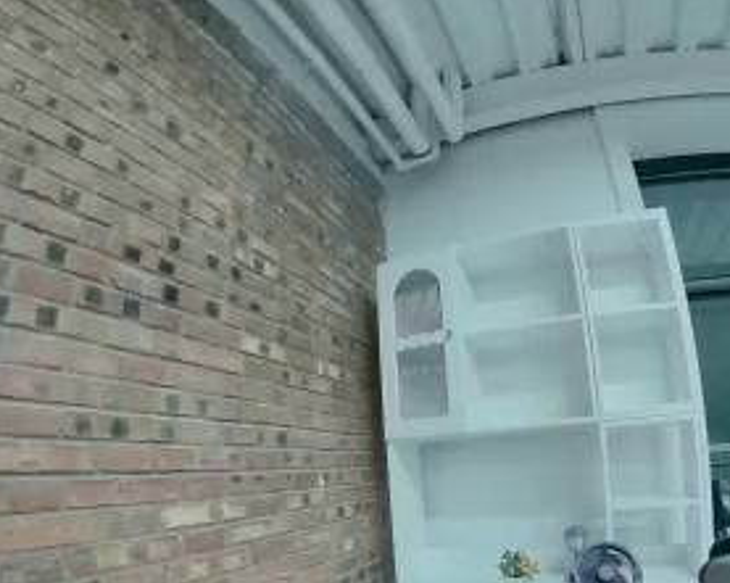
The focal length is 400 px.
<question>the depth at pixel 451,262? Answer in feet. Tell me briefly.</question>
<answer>That's 4.6 feet.</answer>
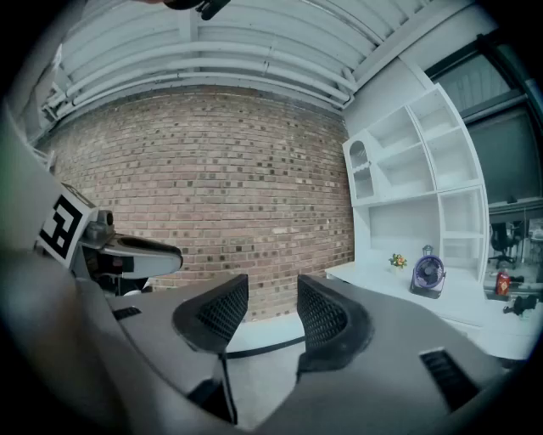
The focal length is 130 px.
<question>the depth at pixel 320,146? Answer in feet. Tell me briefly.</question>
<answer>That's 3.9 feet.</answer>
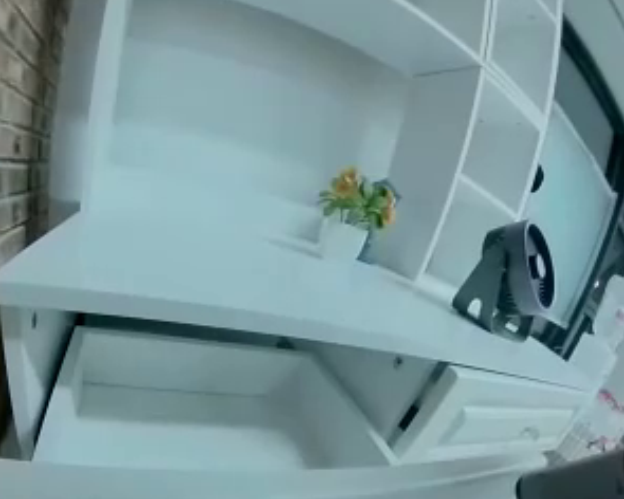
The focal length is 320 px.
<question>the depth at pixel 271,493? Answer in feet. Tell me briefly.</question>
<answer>That's 0.3 feet.</answer>
